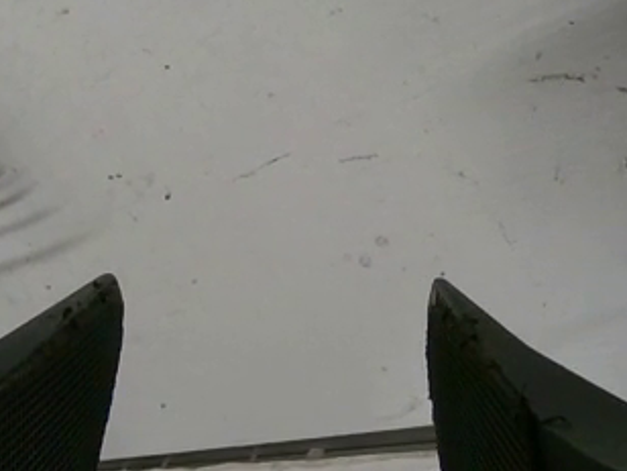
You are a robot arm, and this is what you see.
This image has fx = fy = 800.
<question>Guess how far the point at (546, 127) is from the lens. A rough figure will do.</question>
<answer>0.25 meters</answer>
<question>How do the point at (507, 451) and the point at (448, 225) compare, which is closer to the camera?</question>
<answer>The point at (507, 451)</answer>
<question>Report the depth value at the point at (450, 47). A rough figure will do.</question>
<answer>0.24 meters</answer>
